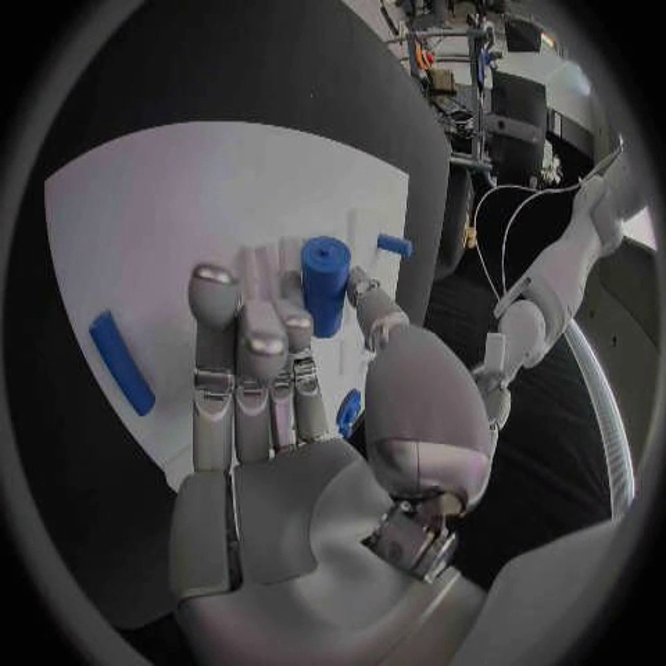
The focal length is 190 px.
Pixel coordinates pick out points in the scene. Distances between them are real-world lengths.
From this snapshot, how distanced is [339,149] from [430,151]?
1.001 feet

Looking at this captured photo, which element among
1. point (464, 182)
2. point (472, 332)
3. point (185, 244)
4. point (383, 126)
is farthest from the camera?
point (472, 332)

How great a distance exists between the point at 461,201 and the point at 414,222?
3.544 feet

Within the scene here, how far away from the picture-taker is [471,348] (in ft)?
4.126

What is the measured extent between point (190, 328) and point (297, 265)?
0.085 m

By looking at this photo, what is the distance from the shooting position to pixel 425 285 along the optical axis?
511mm

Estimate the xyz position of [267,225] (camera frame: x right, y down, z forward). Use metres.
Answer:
(-0.039, -0.056, 0.112)

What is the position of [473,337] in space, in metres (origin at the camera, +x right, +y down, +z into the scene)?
(1.300, 0.042, 1.349)

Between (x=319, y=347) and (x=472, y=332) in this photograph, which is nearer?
(x=319, y=347)

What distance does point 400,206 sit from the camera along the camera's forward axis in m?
0.235

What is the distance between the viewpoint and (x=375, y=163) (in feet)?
0.549

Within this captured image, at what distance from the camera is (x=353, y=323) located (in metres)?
0.229

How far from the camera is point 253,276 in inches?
4.60

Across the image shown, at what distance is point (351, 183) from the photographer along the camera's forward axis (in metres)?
0.153

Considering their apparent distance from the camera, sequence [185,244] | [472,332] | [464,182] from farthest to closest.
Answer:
[472,332] → [464,182] → [185,244]

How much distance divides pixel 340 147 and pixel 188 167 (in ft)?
0.397

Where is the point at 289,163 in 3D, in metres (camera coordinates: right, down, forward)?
(-0.026, -0.092, 0.106)

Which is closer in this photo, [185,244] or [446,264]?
[185,244]

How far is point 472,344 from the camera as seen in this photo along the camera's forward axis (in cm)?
129.1

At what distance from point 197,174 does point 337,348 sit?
0.634 ft

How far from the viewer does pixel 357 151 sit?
14.5cm

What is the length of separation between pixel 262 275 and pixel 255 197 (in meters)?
0.042

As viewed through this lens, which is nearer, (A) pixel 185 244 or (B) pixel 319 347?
(A) pixel 185 244
